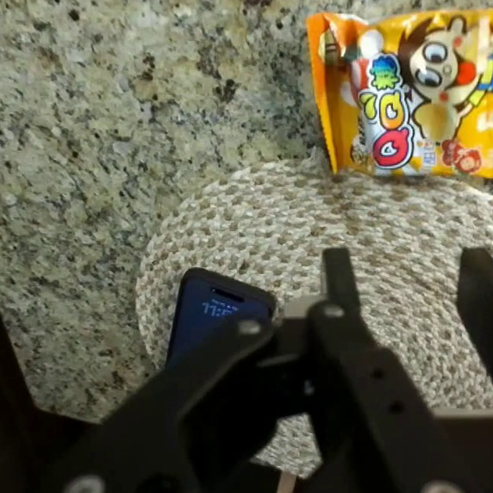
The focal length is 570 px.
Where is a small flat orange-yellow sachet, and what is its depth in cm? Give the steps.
Location: (419, 97)
Opposite edges: (411, 14), (419, 175)
Apparent size = sqrt((419 - 411)^2 + (175 - 14)^2) = 161 px
Physical size ≈ 8.8 cm
Depth = focal length * physical size / apparent size = 570 * 8.8 / 161 = 31.2 cm
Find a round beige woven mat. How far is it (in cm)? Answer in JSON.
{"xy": [264, 218], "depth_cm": 40.2}
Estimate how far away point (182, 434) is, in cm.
9.6
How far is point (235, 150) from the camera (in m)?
0.379
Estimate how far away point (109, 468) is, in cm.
8.3
